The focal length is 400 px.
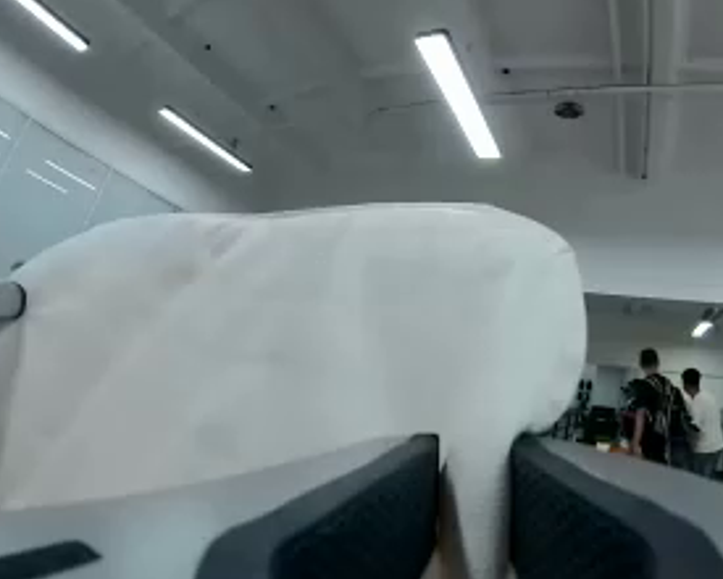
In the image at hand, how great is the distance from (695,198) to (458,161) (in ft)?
8.535

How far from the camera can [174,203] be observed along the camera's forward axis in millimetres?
5277

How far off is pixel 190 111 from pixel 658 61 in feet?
17.607

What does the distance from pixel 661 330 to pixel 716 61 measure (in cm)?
464.9

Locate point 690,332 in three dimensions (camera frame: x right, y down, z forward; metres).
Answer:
(4.988, 0.817, 4.820)

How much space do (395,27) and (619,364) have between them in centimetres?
551.9

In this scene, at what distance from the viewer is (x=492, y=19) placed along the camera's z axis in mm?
2461

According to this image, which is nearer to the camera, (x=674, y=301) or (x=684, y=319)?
(x=674, y=301)

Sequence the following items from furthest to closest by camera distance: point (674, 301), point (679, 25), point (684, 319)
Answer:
point (684, 319) > point (674, 301) > point (679, 25)

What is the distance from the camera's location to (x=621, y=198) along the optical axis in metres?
3.152

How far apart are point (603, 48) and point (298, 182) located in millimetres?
4519

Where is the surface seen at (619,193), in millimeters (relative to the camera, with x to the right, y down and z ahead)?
(2419, -898, 3173)

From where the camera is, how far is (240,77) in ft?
14.300

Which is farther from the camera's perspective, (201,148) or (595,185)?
(201,148)

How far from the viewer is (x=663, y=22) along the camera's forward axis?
5.214ft

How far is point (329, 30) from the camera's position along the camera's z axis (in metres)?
3.281

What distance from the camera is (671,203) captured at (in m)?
2.856

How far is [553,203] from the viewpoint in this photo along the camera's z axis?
3551mm

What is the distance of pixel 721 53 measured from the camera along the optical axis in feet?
5.467

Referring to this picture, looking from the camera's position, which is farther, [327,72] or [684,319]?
[684,319]

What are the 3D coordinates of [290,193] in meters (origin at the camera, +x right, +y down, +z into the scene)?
(-1.075, -1.390, 5.896)

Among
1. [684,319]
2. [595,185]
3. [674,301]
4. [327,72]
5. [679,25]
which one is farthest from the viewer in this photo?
[684,319]

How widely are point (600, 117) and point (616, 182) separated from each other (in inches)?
29.08
